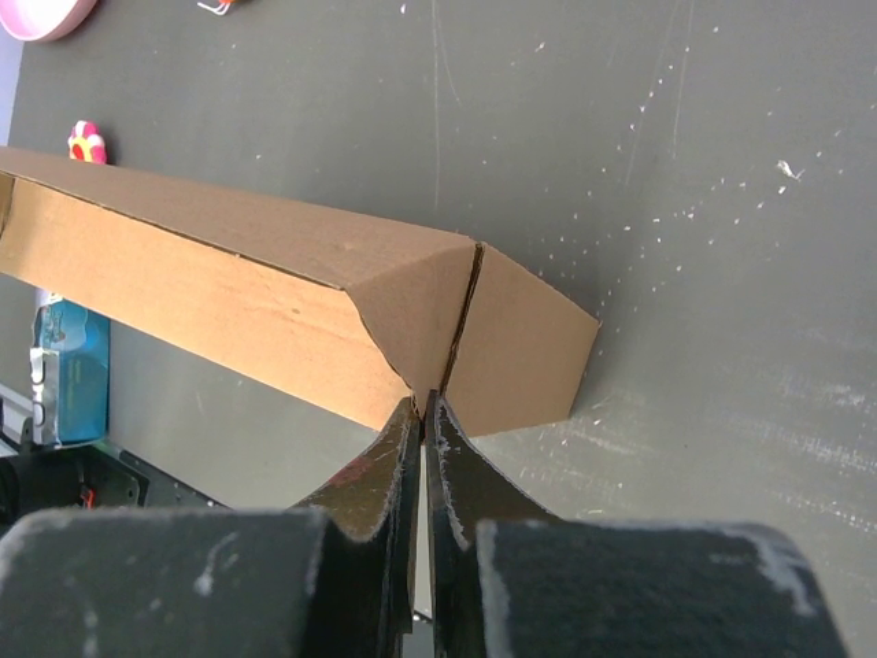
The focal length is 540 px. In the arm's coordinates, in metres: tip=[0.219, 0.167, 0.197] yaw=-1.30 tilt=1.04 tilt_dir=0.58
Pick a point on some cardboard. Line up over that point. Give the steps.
Cardboard: at (498, 343)
Spot straight below the gripper: (518, 399)
Offset right in the image ≈ 0.002 m
Offset up in the image ≈ 0.021 m
Image right, in the arm's axes = (cos(yaw), sin(yaw)) = (cos(-1.30), sin(-1.30)) = (0.267, -0.964)
Image up, in the arm's axes = (-sin(yaw), cos(yaw)) = (0.964, 0.267)
Move = offset right × image right + offset up × image up = 0.002 × (0.267, -0.964) + 0.021 × (0.964, 0.267) = (0.021, 0.004) m
New position = tip + move = (0.219, 0.167) + (0.021, 0.004) = (0.240, 0.171) m
Distance to move = √(0.021² + 0.004²) = 0.021 m
Lined up to begin with (within 0.02 m)? 0.021 ≥ 0.02, so no
